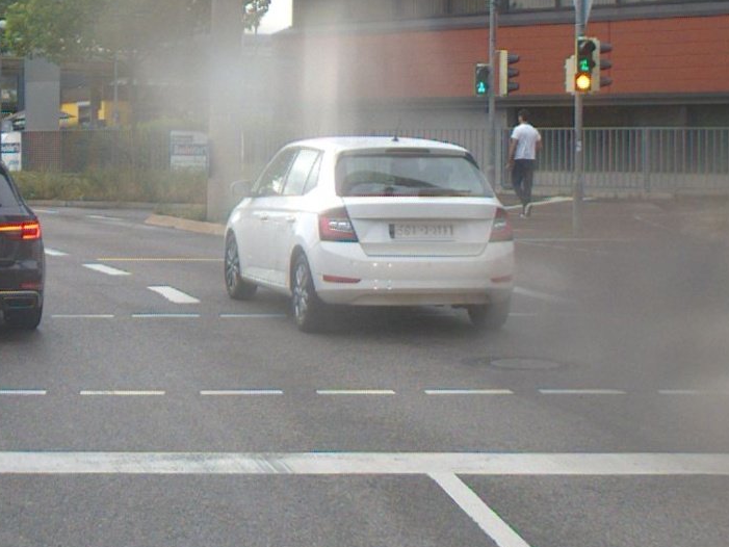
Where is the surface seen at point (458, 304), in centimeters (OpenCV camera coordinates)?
(68, 21, 1265)

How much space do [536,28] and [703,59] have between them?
4857 mm

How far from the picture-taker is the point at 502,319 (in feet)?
42.1

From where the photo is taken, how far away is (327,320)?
12493 mm

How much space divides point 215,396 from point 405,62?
39859mm

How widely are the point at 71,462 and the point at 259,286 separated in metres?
7.17

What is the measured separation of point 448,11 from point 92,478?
4239cm

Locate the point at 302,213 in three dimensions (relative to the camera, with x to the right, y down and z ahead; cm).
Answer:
(-48, -44, 1330)

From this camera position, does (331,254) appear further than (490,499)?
Yes

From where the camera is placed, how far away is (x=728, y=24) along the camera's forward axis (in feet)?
142

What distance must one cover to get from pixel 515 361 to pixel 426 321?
5.10ft

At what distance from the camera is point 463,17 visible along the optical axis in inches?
1903

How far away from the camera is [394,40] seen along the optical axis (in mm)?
49404

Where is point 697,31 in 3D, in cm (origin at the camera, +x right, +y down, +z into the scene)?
(840, -589, 4387)

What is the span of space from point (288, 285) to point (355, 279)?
1.52 meters

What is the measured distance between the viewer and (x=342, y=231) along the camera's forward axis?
12459 mm

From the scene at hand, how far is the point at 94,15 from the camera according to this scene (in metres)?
38.7

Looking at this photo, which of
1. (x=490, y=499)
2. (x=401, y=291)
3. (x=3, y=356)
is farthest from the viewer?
(x=401, y=291)

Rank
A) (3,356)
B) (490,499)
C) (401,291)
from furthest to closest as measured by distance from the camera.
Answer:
1. (401,291)
2. (3,356)
3. (490,499)

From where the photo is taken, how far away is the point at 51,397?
9659 mm

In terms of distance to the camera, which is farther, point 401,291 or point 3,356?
point 401,291

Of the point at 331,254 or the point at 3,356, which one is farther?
the point at 331,254

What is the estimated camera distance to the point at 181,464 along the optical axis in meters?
7.88
